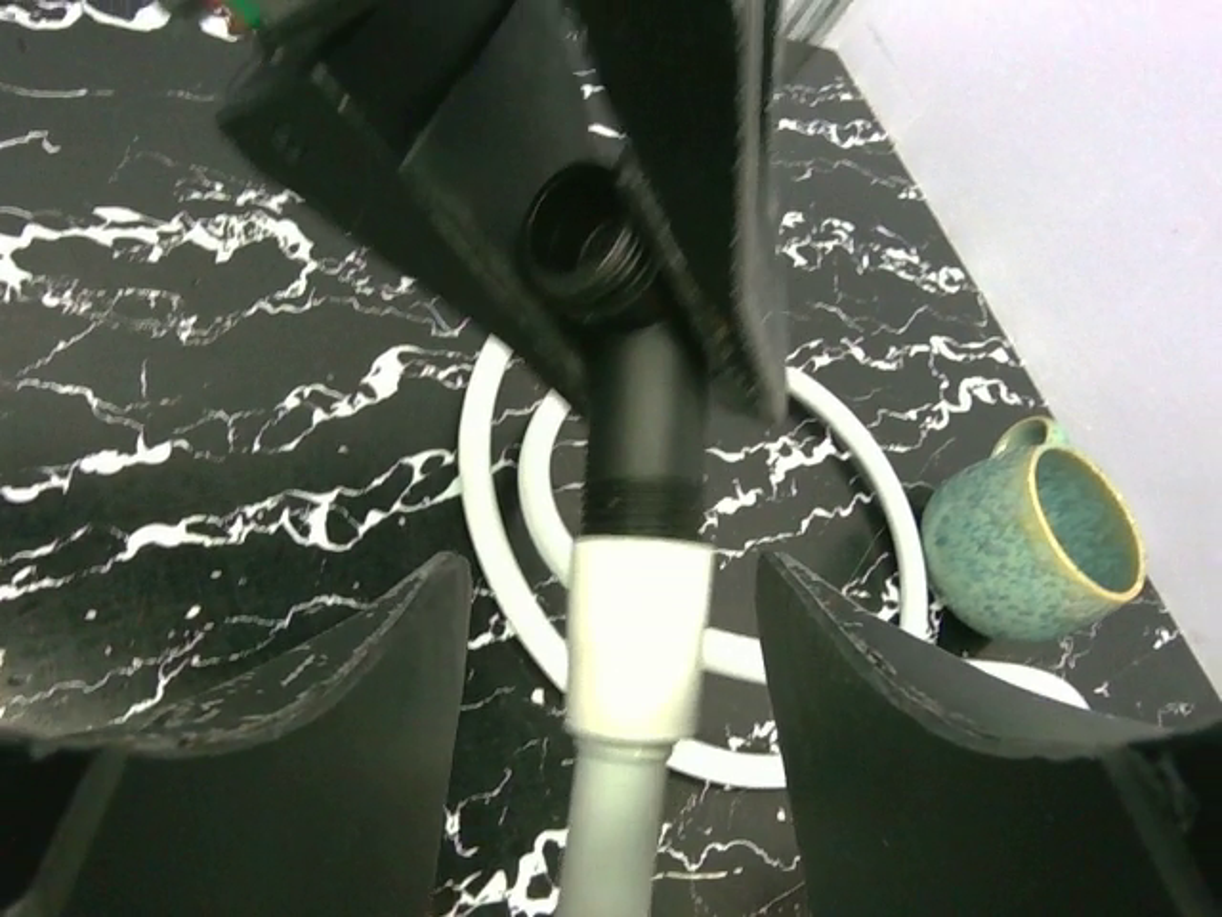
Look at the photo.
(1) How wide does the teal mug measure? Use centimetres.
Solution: 12.0 cm
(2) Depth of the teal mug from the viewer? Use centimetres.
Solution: 38.3 cm
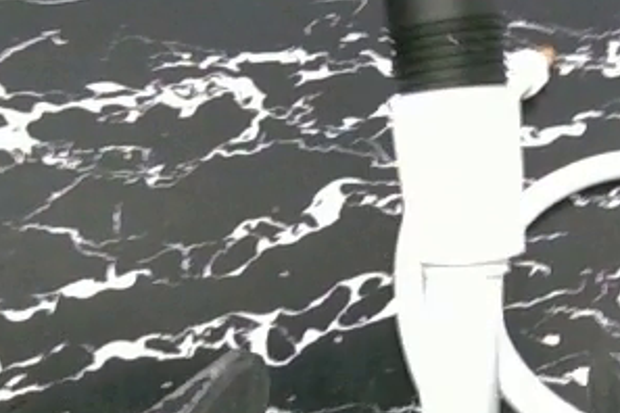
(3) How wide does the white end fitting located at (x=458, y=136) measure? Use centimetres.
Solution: 2.0 cm
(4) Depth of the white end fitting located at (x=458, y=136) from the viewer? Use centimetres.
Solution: 13.2 cm
